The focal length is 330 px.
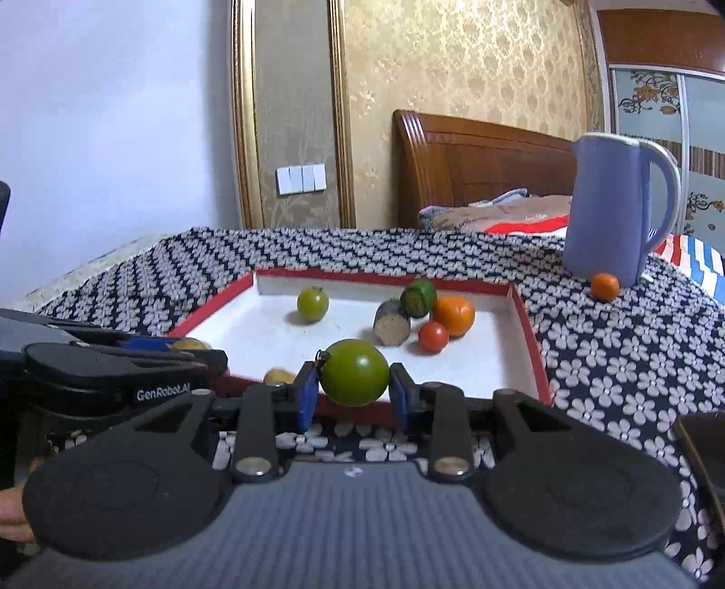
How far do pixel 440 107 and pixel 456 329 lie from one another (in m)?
1.383

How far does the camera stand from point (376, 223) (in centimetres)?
136.1

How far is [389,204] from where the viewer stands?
1.363 m

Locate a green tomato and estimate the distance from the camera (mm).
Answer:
(355,372), 134 mm

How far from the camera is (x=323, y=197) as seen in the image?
118.3 cm

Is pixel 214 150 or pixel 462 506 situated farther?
pixel 214 150

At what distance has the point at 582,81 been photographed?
72.77 inches

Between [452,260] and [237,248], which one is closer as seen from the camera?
[452,260]

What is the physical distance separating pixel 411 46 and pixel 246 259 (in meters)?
1.241

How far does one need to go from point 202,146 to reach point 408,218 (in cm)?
83.4

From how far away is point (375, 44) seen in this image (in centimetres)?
111.2

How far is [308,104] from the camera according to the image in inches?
41.22

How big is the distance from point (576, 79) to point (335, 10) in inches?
81.82

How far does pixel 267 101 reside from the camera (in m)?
0.981

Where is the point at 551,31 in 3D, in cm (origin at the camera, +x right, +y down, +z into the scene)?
(141.2, -180.6, 155.3)

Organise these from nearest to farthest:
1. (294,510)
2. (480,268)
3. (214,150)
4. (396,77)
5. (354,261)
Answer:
(294,510) → (480,268) → (354,261) → (214,150) → (396,77)

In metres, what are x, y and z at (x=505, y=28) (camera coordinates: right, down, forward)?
(0.887, -1.497, 1.374)

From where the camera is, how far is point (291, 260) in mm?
575
